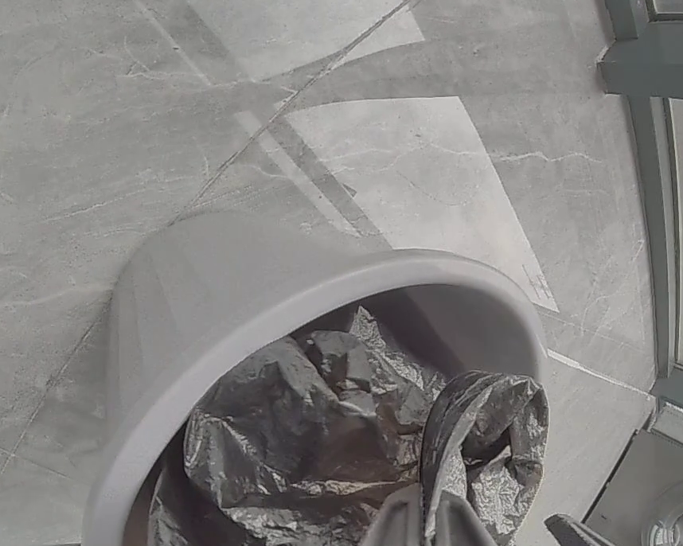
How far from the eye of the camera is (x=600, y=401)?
3.245 ft

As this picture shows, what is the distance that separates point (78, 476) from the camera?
32.2 centimetres

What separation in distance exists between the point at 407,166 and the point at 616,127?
0.51 m

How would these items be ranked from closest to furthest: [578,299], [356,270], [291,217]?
[356,270]
[291,217]
[578,299]

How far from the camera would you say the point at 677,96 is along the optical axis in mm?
477

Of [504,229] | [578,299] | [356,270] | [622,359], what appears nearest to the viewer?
[356,270]

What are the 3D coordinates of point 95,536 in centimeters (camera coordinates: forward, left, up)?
(10.0, 7.4, -7.4)

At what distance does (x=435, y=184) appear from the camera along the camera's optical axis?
0.45 meters

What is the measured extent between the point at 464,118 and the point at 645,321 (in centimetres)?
102.5

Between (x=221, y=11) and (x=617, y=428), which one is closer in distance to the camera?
(x=221, y=11)

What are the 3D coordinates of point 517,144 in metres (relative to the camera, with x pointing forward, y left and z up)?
(0.498, -0.228, 0.173)

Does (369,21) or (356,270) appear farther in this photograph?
(369,21)

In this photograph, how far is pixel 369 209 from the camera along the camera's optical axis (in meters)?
0.41

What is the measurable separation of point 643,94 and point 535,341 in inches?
24.10

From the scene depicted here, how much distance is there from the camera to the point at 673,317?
107.4 centimetres

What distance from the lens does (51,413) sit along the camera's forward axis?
301mm

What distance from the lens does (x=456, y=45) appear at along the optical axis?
15.88 inches

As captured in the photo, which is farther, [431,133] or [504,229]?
[504,229]

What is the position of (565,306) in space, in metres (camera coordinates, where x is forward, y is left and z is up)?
(0.692, -0.414, -0.062)

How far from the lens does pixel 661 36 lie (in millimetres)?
494

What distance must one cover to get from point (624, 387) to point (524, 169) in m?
1.00

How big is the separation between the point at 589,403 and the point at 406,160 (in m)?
0.90

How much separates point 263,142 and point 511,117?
1.069ft
